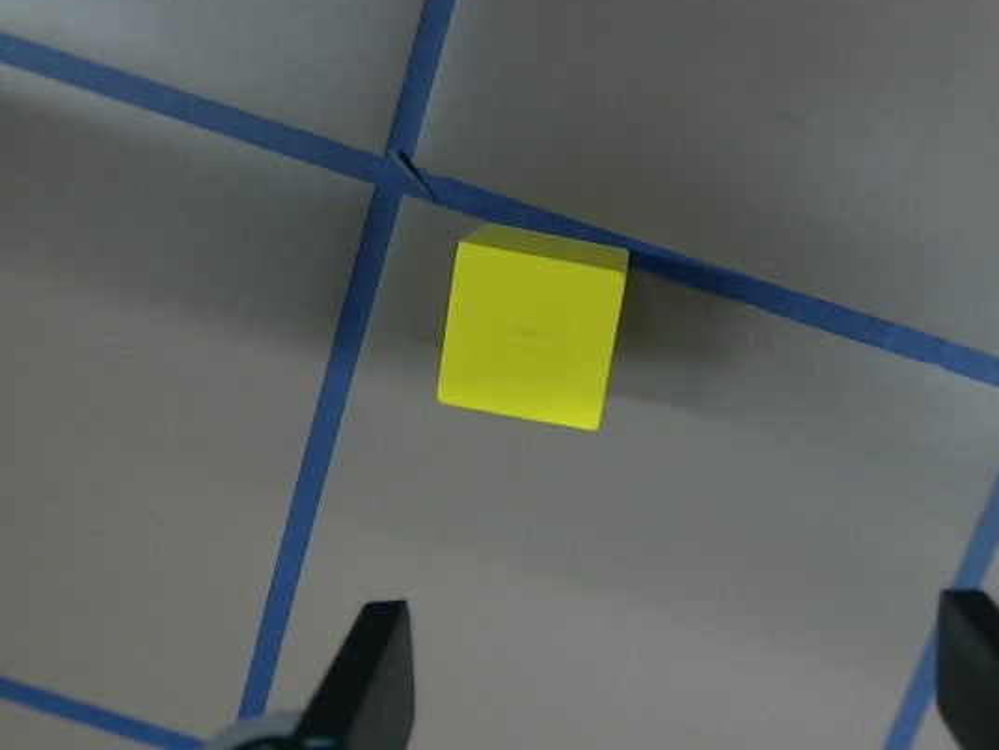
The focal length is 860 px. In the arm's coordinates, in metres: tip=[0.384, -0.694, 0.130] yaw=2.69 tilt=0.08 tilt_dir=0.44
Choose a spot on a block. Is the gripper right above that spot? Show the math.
Block: at (535, 297)
Where the gripper would land: (658, 403)
Error right in the picture ≈ -0.035 m
Error up in the picture ≈ 0.046 m
Picture right, in the arm's axes = (cos(yaw), sin(yaw)) = (cos(2.69), sin(2.69)) = (-0.900, 0.436)
Picture up, in the arm's axes = (-sin(yaw), cos(yaw)) = (-0.436, -0.900)
Move = error right × picture right + error up × picture up = -0.035 × (-0.900, 0.436) + 0.046 × (-0.436, -0.900) = (0.011, -0.057) m
New position = tip + move = (0.384, -0.694) + (0.011, -0.057) = (0.395, -0.751) m
Distance to move = √(0.011² + (-0.057)²) = 0.058 m
Lined up (within 0.02 m)? 0.058 ≥ 0.02, so no
